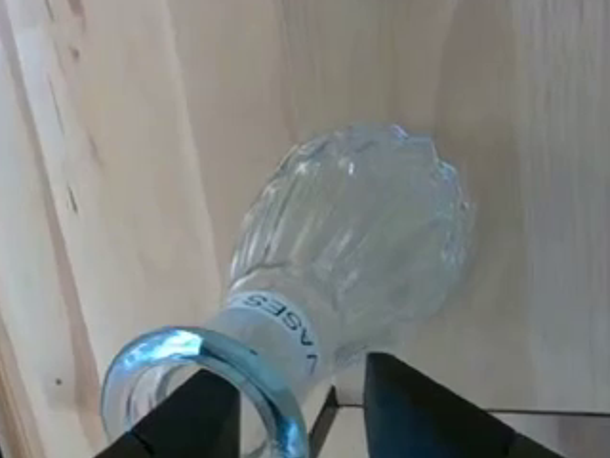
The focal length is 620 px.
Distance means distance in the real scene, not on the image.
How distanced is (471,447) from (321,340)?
1.95 inches

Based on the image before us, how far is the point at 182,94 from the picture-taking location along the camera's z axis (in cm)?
28.1

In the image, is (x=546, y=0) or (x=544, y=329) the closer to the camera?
(x=546, y=0)

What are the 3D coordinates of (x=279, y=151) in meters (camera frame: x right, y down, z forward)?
(-0.012, -0.033, 0.274)

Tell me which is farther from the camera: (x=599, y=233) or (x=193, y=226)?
(x=193, y=226)

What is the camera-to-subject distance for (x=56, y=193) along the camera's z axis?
0.315 m

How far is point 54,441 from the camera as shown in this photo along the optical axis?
1.192ft

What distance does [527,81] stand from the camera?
0.199 meters

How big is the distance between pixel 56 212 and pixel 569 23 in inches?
9.79

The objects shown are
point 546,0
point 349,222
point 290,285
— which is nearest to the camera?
point 290,285

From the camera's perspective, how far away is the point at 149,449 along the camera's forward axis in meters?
0.065

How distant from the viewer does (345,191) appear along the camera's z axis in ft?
0.520

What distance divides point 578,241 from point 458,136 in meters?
0.051

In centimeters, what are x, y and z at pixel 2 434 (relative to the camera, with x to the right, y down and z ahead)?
(-19.6, 13.2, 37.5)

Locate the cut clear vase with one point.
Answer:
[355,241]

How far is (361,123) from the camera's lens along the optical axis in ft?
0.711

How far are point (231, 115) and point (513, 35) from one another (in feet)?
0.409

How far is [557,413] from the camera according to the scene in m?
0.223
